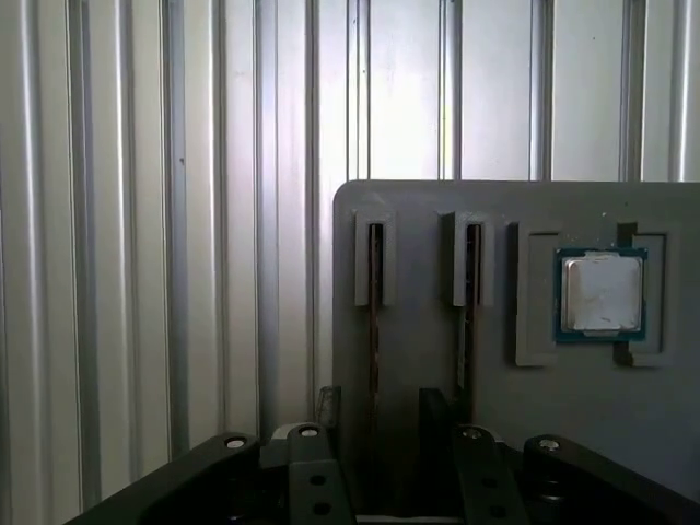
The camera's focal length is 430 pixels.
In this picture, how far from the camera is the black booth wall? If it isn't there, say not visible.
not visible
Give a pixel on a grey holder, and its distance along the optical axis in centimetres. If it isn't there, say not visible.
x=427, y=219, 17.6 cm
Looking at this photo, what's the depth of the surface at x=605, y=77?
18.3 cm
